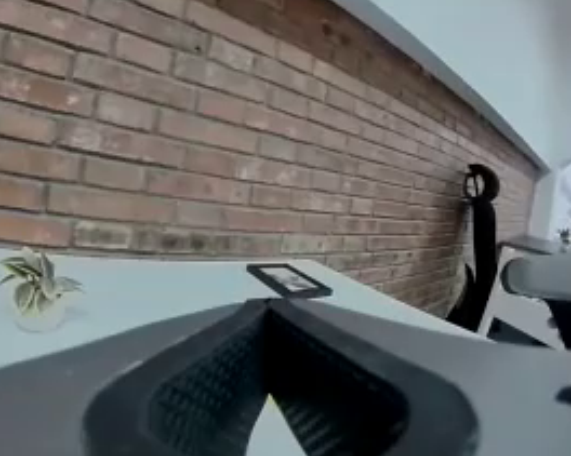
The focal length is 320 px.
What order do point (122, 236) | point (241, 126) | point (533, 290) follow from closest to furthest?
1. point (533, 290)
2. point (122, 236)
3. point (241, 126)

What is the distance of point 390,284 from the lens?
1245 mm

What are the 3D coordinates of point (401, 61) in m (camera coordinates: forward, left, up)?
(0.981, -0.408, 0.544)

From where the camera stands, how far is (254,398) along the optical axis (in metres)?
0.114

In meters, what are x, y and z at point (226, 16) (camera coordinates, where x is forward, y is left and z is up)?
(0.569, 0.121, 0.433)

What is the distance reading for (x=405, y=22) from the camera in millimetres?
746

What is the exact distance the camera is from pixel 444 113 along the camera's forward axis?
1246mm

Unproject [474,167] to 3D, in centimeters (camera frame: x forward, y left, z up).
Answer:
(135.9, -85.2, 23.2)

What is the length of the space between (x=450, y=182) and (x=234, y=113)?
1143mm

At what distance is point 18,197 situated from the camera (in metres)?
0.444

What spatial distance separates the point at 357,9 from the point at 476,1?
0.793 m

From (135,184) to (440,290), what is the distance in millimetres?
1515

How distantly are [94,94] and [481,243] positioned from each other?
57.56 inches

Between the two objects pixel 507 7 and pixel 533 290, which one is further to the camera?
pixel 507 7

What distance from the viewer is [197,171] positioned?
2.095ft

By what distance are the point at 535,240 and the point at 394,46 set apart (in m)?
2.379

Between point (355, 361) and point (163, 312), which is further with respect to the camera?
point (163, 312)

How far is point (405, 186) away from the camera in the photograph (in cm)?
115.3

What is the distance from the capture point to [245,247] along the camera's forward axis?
767 millimetres

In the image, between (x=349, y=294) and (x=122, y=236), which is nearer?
(x=122, y=236)

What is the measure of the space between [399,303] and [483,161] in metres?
1.384

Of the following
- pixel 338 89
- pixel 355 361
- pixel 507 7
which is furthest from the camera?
pixel 507 7

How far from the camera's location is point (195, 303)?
1.694 ft
